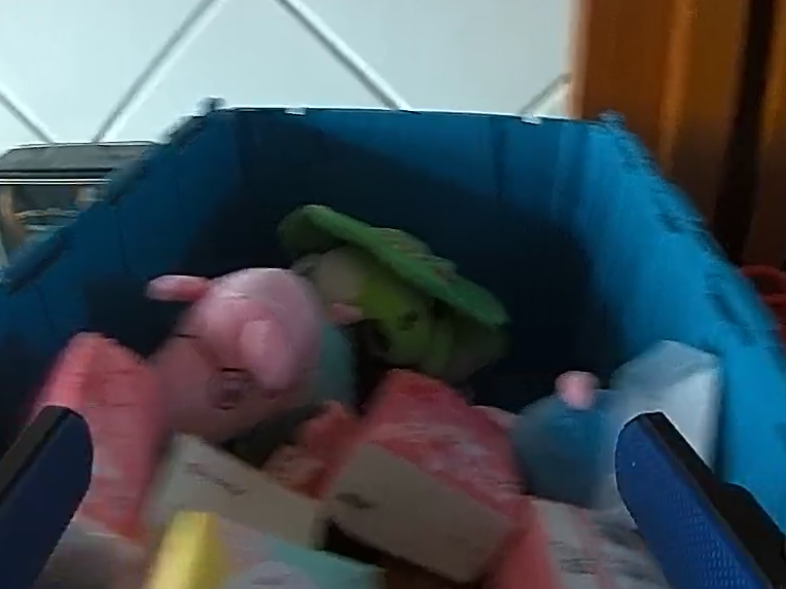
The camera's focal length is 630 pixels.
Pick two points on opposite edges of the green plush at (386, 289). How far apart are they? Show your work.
Real size: about 22.0 cm
Edge pixels: (290, 215), (486, 365)
Size in the image = sqrt((486 - 290)^2 + (365 - 215)^2) = 247 px
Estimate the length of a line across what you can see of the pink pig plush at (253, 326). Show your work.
Real size: about 8.4 cm
Edge pixels: (249, 270), (261, 422)
Size in the image = sqrt((261 - 249)^2 + (422 - 270)^2) = 152 px
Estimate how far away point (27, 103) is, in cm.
90.4
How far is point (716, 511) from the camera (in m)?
0.074
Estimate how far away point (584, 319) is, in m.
0.537
